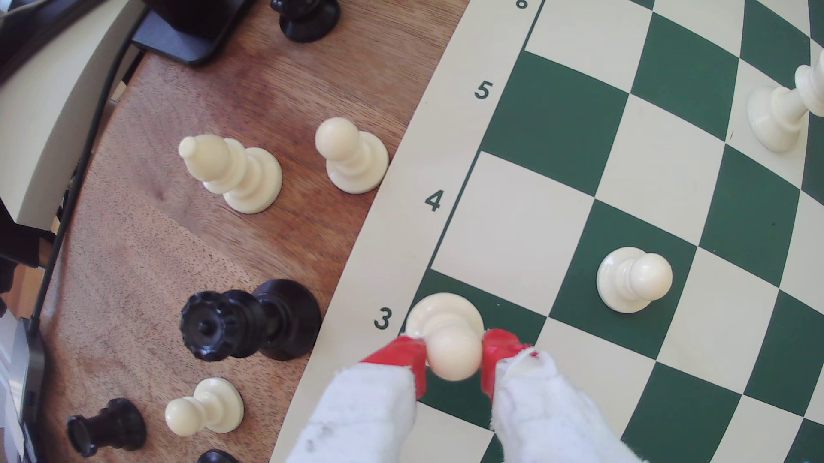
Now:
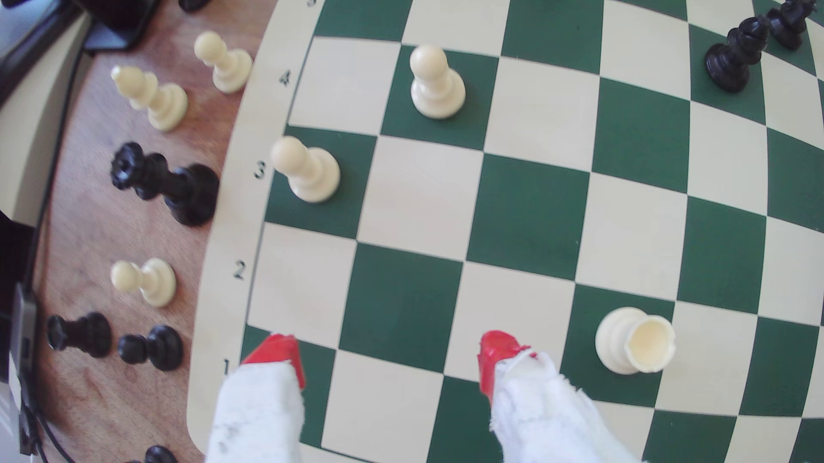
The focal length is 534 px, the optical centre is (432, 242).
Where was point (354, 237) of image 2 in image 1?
[491, 430]
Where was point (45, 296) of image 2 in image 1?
[55, 344]
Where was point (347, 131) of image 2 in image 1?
[510, 301]
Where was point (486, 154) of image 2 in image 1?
[653, 366]
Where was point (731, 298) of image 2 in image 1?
out of view
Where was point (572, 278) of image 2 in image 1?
out of view
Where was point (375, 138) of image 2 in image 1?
[543, 318]
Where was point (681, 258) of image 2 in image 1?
out of view
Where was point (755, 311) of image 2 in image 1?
out of view
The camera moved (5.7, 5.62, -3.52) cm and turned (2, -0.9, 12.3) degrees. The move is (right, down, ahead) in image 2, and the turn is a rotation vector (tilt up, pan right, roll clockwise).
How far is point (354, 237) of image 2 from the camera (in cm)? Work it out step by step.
Match in image 1: (491, 430)
Lens distortion: too large to triangulate
Depth ≈ 17.7 cm
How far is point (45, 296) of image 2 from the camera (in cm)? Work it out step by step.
Match in image 1: (55, 344)
Lens distortion: too large to triangulate
Depth ≈ 19.8 cm
